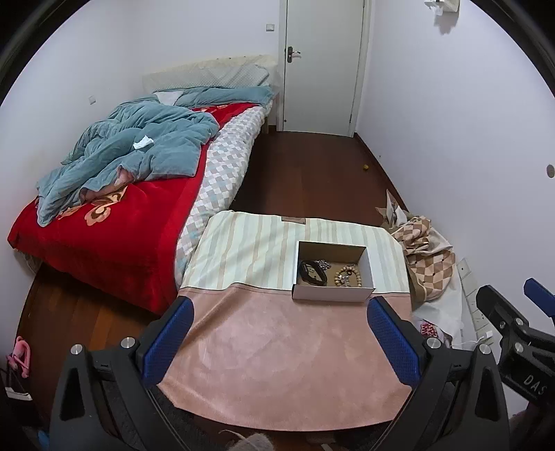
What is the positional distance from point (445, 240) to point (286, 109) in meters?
2.11

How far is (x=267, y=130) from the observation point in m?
2.25

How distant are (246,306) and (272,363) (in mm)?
144

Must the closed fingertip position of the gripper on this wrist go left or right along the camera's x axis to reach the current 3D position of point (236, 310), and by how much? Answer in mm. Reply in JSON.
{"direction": "left", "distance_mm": 96}

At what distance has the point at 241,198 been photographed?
1.45 metres

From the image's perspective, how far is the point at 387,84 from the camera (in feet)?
4.38

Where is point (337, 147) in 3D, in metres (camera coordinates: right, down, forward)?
(0.623, -0.933, 2.082)

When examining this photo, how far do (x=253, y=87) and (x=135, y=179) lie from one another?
1524 millimetres

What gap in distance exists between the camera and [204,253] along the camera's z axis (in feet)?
1.83

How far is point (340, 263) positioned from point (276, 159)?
1.50 meters

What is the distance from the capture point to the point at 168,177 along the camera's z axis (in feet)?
2.37

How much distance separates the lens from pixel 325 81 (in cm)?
184.0

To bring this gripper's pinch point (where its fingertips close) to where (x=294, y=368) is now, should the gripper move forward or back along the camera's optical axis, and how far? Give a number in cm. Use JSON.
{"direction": "forward", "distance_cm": 24.4}

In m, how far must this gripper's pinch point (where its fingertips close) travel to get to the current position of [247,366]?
0.34

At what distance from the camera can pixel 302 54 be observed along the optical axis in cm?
161.8

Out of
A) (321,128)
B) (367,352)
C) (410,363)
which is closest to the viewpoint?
(410,363)

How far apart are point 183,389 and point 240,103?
1.86 metres

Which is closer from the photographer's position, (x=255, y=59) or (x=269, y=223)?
(x=269, y=223)

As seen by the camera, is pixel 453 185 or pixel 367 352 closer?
pixel 367 352

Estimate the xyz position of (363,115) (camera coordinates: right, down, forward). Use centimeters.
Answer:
(95.4, -135.8, 200.8)

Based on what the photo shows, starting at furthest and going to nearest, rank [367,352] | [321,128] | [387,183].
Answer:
[321,128] → [387,183] → [367,352]

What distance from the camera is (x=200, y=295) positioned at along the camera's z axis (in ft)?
1.55

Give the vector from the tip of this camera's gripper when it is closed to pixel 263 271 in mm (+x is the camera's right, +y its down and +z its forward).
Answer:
(-38, 55, 388)

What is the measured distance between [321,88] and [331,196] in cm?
140.7

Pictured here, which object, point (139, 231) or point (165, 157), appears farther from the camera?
point (165, 157)

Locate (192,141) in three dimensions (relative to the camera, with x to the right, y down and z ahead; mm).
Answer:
(-369, -403, 794)

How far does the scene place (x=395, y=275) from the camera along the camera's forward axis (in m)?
0.53
